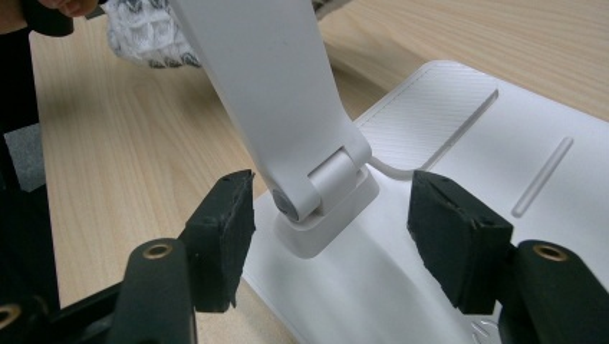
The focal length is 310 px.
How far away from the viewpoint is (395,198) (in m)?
0.132

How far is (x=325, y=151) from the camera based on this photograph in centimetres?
10.7

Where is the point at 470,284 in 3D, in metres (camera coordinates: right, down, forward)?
(0.037, 0.025, 0.069)

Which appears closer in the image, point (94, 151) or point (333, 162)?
point (333, 162)

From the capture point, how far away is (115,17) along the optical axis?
0.150m

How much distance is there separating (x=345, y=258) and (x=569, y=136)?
0.121 meters

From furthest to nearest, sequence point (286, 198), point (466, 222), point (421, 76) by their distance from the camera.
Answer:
1. point (421, 76)
2. point (286, 198)
3. point (466, 222)

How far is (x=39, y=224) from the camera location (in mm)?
236

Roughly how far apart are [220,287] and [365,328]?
5.9 centimetres

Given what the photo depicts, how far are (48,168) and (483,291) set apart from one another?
0.236 meters

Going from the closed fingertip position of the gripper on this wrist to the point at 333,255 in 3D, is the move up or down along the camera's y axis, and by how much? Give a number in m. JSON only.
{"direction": "down", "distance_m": 0.023}

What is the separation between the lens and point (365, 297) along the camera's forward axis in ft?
0.358

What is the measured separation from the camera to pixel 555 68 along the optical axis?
0.200 m

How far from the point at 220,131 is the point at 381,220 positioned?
11.9 cm

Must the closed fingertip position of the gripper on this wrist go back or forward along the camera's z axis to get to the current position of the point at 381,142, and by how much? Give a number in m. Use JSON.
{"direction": "forward", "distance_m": 0.034}

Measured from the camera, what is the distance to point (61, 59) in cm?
28.3

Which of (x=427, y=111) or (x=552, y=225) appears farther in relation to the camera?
(x=427, y=111)

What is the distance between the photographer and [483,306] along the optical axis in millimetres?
70

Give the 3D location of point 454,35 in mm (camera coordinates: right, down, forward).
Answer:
(116, -106, 237)

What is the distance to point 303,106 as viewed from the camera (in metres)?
0.099

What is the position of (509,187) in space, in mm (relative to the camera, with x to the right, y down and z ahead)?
(87, 6, 131)

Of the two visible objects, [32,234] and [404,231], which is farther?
[32,234]

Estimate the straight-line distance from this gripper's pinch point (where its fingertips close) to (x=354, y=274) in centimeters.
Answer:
3.1

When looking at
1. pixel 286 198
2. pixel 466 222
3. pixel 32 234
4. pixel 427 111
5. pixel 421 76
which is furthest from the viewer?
pixel 32 234

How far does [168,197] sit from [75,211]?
0.052 m

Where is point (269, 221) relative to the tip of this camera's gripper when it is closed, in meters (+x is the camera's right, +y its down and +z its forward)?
(-0.023, 0.012, 0.016)

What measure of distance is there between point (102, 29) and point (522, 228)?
1.273 feet
